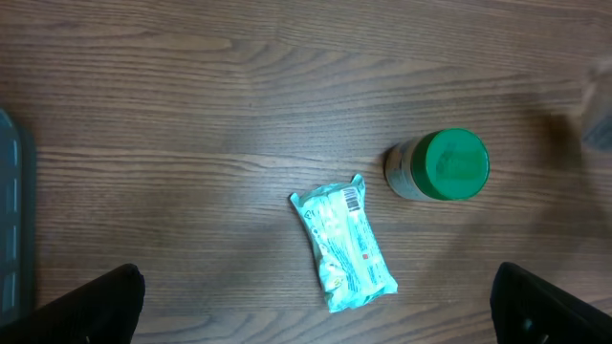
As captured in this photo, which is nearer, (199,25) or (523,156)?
(199,25)

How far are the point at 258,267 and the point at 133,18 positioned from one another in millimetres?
283

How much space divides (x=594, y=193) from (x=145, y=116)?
555 mm

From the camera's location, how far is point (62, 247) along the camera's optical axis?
28.7 cm

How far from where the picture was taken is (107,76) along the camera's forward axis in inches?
11.97

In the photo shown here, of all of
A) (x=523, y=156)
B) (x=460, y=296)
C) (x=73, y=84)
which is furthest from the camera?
(x=523, y=156)

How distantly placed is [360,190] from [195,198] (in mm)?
170

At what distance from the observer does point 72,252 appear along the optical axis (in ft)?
0.947

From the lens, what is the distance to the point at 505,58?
39.3 cm

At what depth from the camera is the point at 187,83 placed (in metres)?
0.318

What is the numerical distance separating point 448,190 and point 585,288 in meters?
0.296

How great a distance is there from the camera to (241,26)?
0.332 m

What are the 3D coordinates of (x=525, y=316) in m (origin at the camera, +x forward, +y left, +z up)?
(0.078, -0.055, -0.037)

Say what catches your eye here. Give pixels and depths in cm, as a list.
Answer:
- green-lidded jar [440,164]: 26.9 cm
- barcode [351,199]: 31.8 cm

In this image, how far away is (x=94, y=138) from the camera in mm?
298

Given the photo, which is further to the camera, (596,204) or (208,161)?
(596,204)

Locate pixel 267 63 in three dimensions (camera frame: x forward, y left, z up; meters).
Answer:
(0.335, 0.043, 0.118)

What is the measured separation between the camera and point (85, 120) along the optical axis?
0.298m
